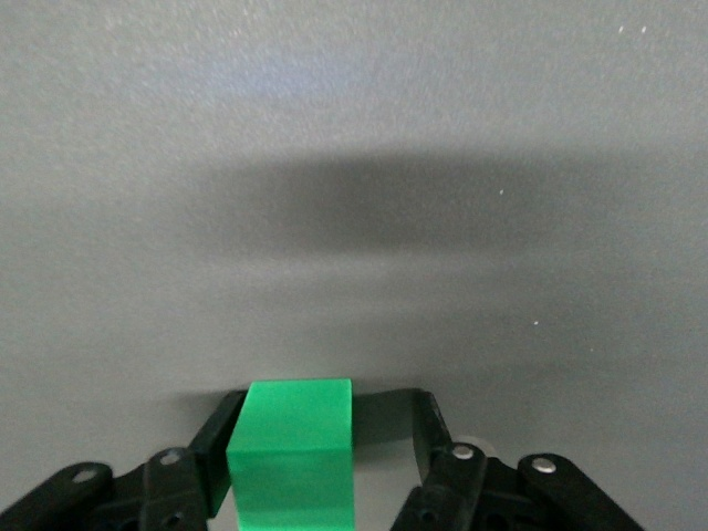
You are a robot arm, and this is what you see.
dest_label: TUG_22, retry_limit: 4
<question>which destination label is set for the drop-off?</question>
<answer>The destination label is TUG_22.</answer>
<question>How far into the scene is the green cube at (294, 449), counting from the camera? I need it in meters.</question>
<answer>0.120</answer>
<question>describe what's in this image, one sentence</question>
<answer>A green block sits between two black gripper fingers with visible screws, against a plain grey surface.</answer>
<question>dist the green cube at (294, 449) to the spot at (457, 446)? I need it in meters.</question>
<answer>0.045</answer>
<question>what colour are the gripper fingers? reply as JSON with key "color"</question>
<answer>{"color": "black"}</answer>
